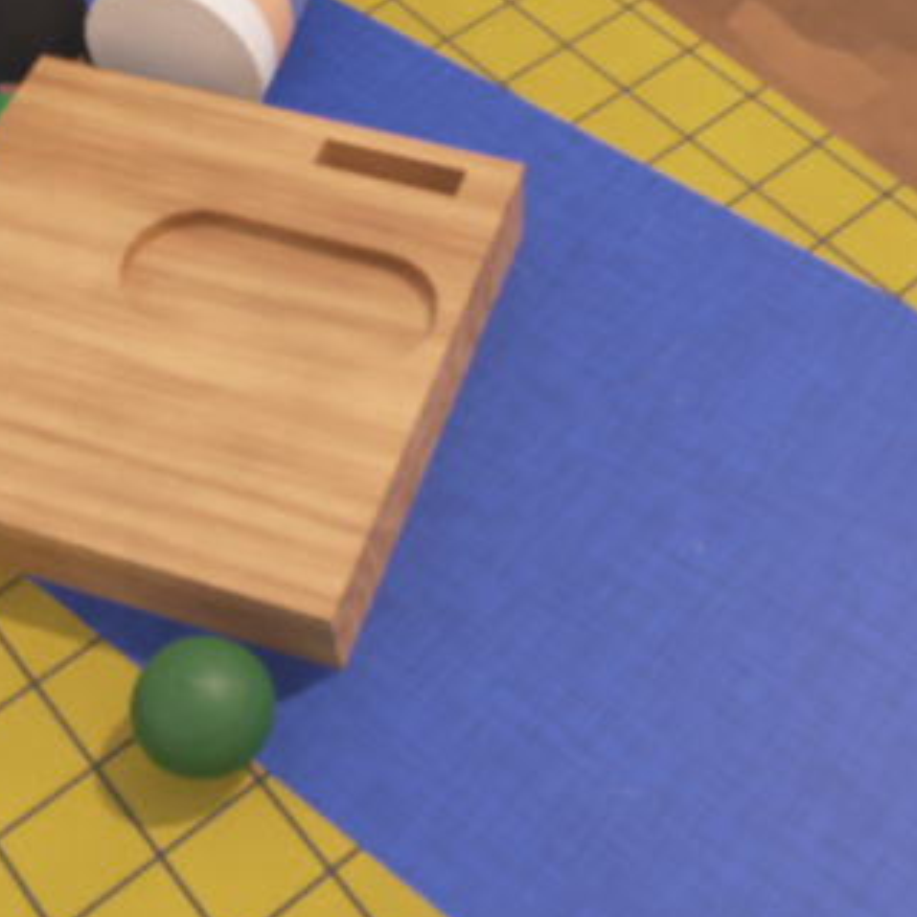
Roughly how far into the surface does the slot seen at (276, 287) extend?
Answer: ~0.6 cm
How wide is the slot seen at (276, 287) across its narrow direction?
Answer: ~4.7 cm
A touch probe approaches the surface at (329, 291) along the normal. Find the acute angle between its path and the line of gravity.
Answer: ~0°
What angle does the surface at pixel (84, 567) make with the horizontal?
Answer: ~90°
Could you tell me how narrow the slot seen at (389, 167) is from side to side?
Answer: ~1.3 cm
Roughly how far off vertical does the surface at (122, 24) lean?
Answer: ~0°
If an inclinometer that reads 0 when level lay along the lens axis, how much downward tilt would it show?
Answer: ~57°
